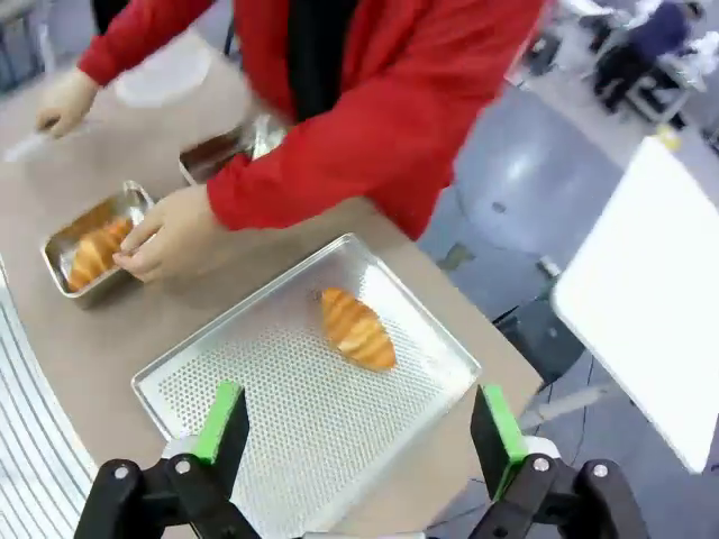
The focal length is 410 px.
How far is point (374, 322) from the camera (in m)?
0.551
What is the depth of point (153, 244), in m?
0.412
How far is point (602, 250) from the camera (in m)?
0.827
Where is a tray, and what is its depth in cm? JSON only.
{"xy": [282, 421], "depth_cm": 50.1}
